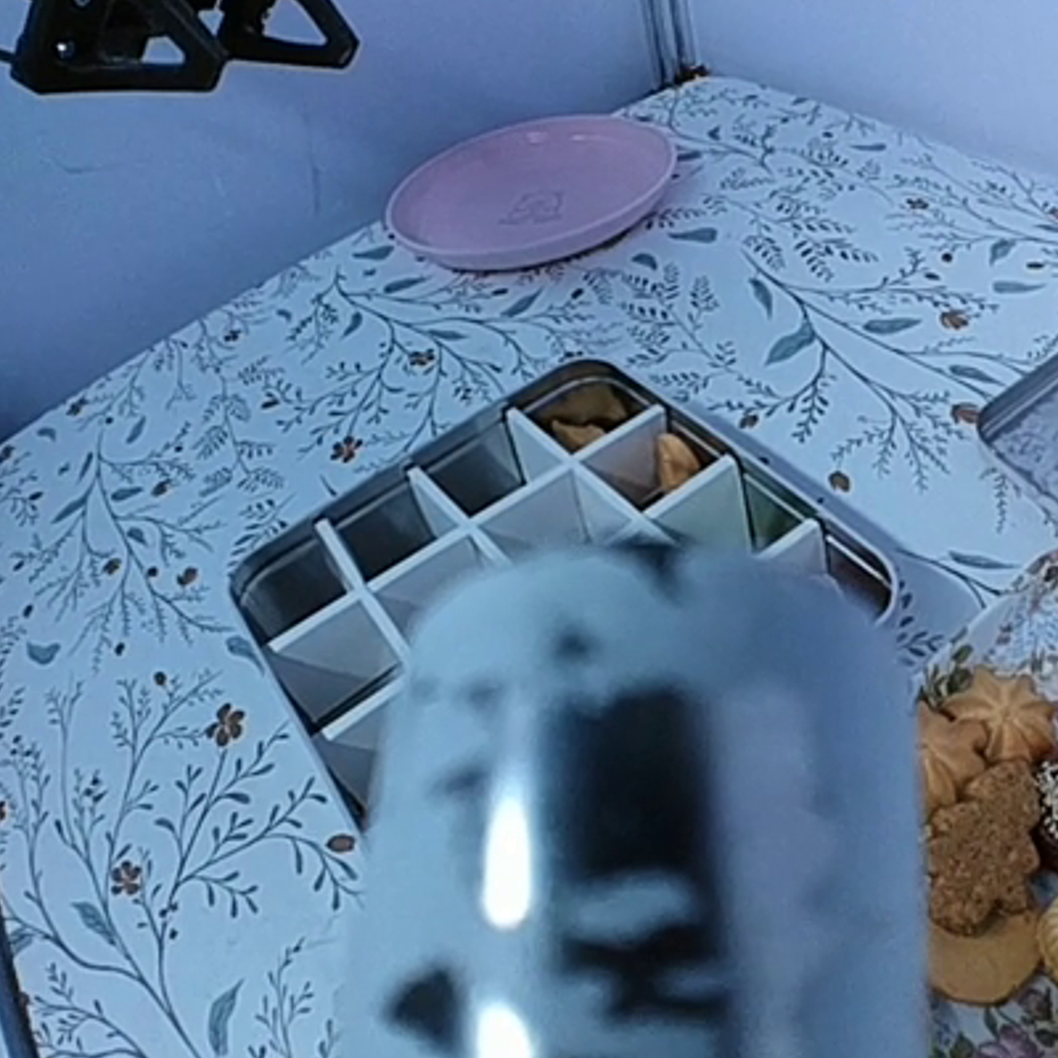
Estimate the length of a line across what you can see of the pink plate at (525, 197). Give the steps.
Actual size: about 19.5 cm
Edge pixels: (396, 234), (675, 151)
Size in the image = sqrt((675 - 396)^2 + (234 - 151)^2) = 291 px
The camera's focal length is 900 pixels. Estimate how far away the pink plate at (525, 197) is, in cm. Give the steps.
Distance from the camera = focal length * actual size / size in the image = 900 * 19.5 / 291 = 60.3 cm
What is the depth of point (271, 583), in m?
0.329
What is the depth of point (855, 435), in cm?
39.5
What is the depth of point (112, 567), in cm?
42.0
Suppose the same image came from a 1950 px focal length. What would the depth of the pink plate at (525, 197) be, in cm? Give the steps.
Distance from the camera = focal length * actual size / size in the image = 1950 * 19.5 / 291 = 130.7 cm
